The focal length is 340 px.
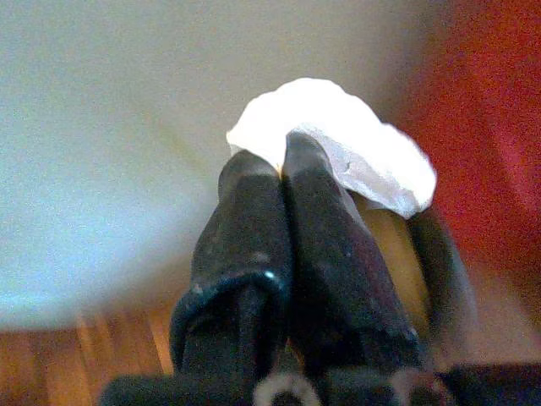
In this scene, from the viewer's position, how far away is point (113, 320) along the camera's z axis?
0.835 metres

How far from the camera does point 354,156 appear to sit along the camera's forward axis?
3.87 inches

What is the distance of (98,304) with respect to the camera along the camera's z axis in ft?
2.770

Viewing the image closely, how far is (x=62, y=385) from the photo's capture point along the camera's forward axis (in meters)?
0.818

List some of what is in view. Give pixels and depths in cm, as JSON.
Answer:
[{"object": "crumpled white paper wad", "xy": [339, 134], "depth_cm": 9.6}]

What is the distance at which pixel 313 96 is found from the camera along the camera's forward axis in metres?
0.095

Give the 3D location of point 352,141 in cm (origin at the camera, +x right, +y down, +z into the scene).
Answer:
(2.3, -1.6, 9.7)

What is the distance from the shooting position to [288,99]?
92mm

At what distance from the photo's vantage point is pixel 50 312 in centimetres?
85.4

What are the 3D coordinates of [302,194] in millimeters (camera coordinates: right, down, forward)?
(6, -1, 64)

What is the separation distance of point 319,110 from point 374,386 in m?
0.067

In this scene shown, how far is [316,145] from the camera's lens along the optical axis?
82 millimetres
